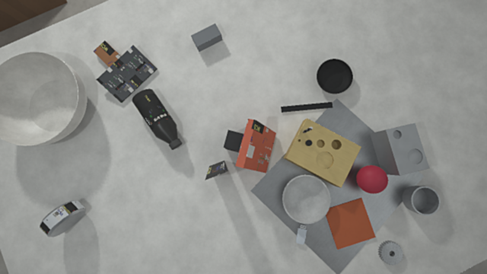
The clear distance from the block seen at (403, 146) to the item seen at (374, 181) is 0.5 inches.
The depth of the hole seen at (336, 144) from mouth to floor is 1.0 inches.
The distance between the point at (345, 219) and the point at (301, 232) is 4.4 inches.
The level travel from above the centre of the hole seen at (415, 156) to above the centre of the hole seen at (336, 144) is 6.5 inches.
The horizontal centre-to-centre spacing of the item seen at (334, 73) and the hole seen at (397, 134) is 7.7 inches.
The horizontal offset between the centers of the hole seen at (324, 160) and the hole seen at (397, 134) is 6.5 inches.
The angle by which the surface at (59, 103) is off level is 0 degrees.
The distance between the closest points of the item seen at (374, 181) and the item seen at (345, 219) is 0.9 inches.
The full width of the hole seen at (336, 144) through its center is 1.0 inches.
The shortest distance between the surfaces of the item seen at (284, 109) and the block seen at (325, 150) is 1.1 inches.
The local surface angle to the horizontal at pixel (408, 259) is 0 degrees.
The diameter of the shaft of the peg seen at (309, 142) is 0.6 inches.
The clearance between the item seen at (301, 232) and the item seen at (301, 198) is 0.8 inches.
